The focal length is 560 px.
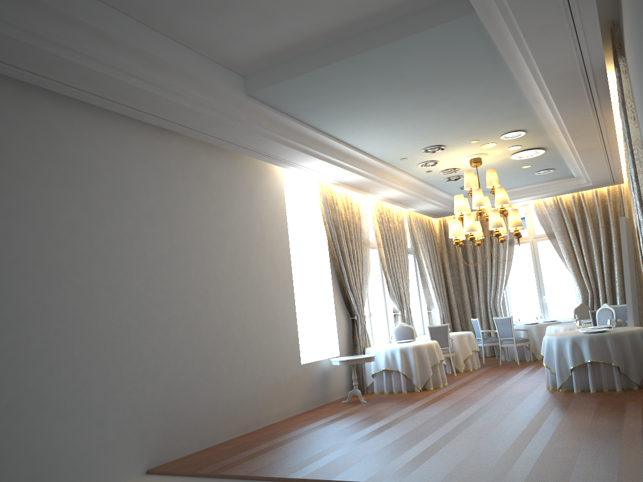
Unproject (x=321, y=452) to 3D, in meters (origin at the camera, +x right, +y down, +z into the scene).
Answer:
(0.00, 2.36, 6.23)

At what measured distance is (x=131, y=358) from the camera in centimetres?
630

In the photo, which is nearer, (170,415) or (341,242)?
(170,415)

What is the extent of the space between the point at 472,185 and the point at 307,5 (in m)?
6.06

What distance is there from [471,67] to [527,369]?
7262 millimetres

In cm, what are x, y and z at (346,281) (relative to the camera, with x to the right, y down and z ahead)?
(49, 79, 1083)

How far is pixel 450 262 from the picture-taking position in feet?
53.3

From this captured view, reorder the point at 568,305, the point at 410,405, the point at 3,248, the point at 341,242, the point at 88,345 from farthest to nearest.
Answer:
the point at 568,305
the point at 341,242
the point at 410,405
the point at 88,345
the point at 3,248

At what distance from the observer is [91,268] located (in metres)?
6.03

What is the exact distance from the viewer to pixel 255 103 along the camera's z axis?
7104mm

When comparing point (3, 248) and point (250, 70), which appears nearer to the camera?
point (3, 248)

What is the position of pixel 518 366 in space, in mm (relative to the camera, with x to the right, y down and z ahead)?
(4339, 2775, 12275)

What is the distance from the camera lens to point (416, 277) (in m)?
15.2

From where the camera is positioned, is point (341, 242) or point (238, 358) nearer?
point (238, 358)

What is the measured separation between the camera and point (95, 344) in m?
5.92

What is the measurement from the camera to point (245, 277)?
8.37 meters

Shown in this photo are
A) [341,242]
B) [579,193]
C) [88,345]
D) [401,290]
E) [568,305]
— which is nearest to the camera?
[88,345]

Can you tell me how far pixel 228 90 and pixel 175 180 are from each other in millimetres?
1499

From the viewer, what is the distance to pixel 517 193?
1451 cm

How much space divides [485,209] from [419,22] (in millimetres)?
5684

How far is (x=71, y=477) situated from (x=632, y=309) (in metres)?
8.35

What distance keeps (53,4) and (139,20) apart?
971 millimetres

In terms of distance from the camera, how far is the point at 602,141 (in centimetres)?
986
